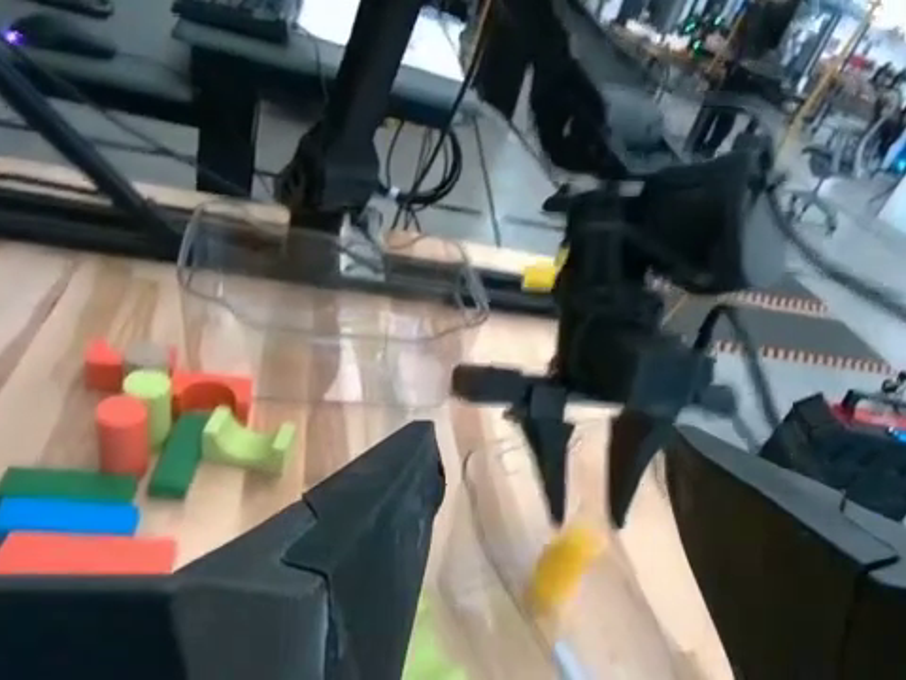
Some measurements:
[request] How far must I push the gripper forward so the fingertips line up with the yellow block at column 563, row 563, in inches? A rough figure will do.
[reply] ~10 in
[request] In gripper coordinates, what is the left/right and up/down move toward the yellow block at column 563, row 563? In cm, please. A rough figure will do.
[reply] 3 cm right / 24 cm down
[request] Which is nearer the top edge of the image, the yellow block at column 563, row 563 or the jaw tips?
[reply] the jaw tips
